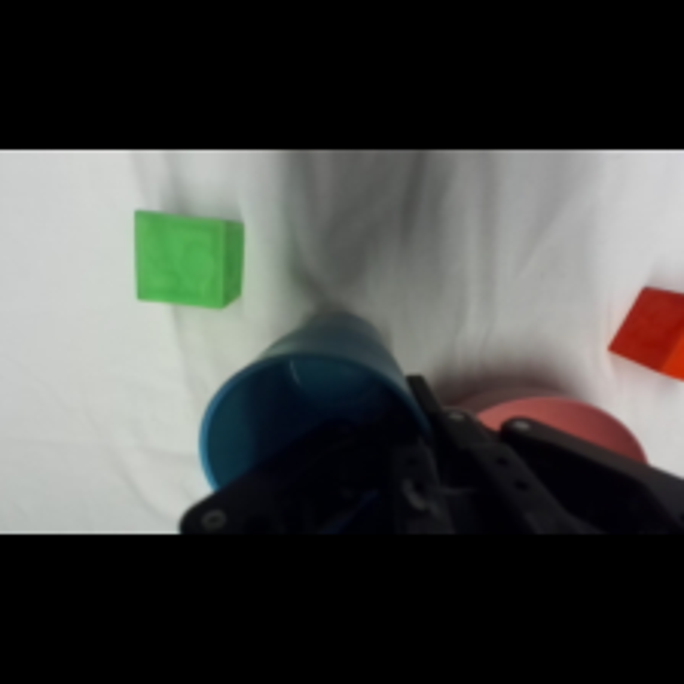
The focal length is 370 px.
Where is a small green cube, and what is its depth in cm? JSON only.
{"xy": [181, 261], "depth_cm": 23.6}
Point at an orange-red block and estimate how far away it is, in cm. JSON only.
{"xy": [651, 337], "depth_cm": 26.9}
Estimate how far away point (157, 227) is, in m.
0.23
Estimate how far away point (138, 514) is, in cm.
34.6
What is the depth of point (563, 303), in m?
0.29
